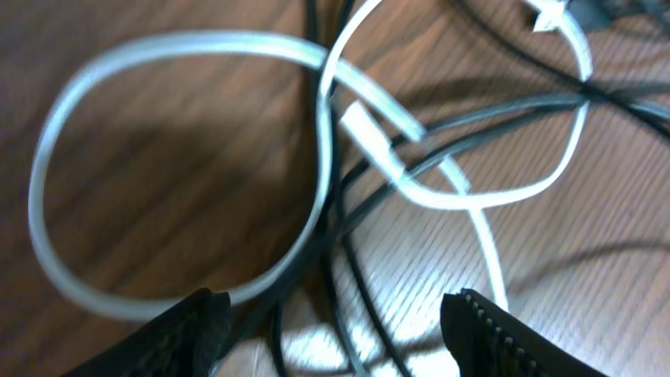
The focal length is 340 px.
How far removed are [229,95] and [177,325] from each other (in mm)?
81

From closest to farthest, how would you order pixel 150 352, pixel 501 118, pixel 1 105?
pixel 150 352 → pixel 1 105 → pixel 501 118

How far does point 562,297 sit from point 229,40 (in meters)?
0.178

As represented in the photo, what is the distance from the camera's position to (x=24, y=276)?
0.106m

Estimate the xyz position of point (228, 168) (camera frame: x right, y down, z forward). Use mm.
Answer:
(-39, -7, 122)

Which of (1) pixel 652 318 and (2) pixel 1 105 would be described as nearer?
(2) pixel 1 105

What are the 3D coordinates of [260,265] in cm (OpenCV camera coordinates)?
(-2.8, 2.8, 12.3)

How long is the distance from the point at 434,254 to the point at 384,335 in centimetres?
3.8

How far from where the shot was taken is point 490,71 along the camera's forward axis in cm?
15.0

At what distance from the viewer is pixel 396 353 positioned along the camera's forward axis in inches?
5.19

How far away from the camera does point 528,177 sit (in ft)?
0.497

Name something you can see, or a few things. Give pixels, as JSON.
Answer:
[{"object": "black cables", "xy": [340, 226]}, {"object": "white cable", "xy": [209, 39]}]

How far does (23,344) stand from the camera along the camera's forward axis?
10.5 centimetres

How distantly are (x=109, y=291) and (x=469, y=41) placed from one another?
0.170 metres

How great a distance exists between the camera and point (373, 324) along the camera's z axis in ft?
0.431

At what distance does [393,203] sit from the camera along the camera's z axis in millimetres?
136

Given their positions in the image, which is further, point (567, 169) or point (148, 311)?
point (567, 169)

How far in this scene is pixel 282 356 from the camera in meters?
0.122
